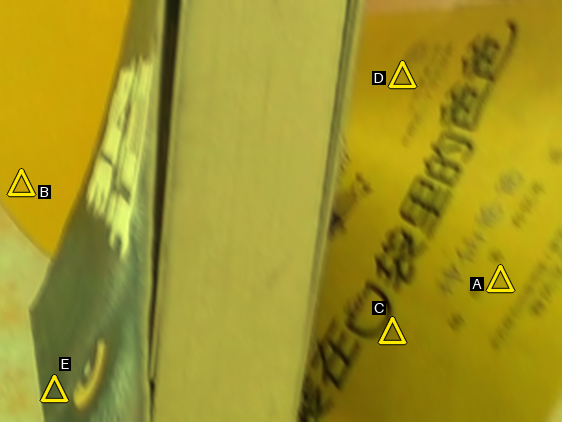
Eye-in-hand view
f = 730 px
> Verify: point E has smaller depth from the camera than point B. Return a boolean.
True
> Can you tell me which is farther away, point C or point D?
Point D.
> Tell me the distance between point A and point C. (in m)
0.029 metres.
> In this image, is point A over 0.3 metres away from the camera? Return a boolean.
False
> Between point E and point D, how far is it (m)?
0.139 metres.
